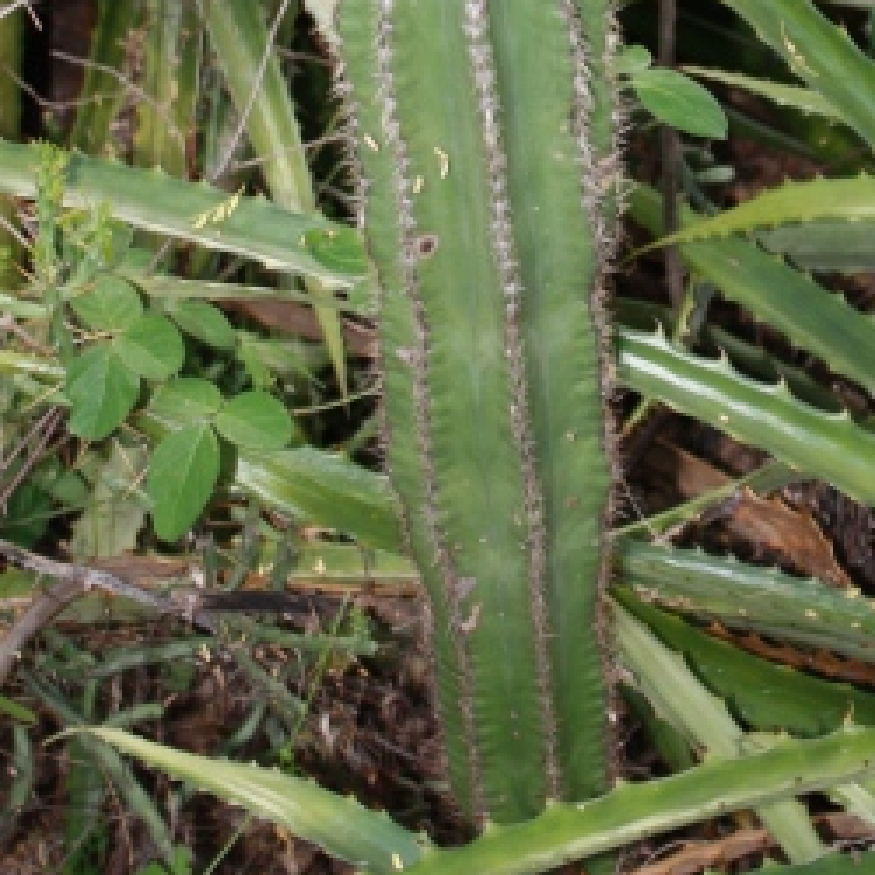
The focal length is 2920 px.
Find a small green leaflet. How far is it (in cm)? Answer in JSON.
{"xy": [183, 481], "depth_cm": 108.4}
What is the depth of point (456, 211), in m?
0.962
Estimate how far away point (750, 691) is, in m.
1.157
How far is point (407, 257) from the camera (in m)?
0.973
